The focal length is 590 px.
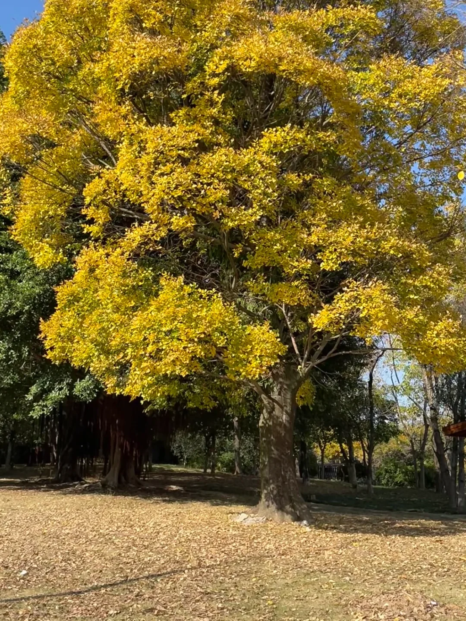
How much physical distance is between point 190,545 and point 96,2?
889 centimetres

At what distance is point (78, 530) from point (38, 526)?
0.79 metres

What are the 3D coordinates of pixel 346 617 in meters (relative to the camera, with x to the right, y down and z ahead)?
(0.92, 2.51, 4.79)

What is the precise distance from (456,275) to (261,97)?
4.82 meters

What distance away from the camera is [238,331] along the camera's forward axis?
819cm

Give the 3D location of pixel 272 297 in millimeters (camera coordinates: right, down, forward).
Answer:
(580, -197, 8625)

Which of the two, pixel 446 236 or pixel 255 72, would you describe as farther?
pixel 446 236

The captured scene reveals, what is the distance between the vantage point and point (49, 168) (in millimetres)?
10352

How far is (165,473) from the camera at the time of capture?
25891 mm

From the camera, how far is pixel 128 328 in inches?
335

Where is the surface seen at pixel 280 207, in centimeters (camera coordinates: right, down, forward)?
(73, -159, 911)

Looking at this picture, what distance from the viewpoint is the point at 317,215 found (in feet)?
28.9

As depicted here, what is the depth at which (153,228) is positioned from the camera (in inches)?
351

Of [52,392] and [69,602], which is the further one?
[52,392]

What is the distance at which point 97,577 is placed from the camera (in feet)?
19.5

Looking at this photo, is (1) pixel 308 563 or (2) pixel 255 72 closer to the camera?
(1) pixel 308 563

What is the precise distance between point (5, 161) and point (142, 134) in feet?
12.0

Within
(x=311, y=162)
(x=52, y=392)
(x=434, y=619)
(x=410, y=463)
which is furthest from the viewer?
(x=410, y=463)

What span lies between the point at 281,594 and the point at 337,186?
6108 mm

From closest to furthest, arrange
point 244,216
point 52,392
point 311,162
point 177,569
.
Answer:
point 177,569 < point 244,216 < point 311,162 < point 52,392

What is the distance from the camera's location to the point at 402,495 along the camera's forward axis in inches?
882

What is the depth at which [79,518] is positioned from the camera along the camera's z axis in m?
10.5

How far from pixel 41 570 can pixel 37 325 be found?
7.87 metres
